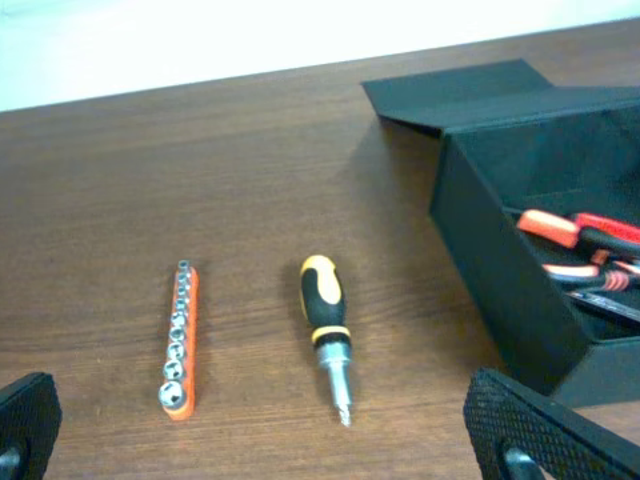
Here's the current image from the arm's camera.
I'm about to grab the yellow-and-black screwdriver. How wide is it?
Roughly 0.023 meters.

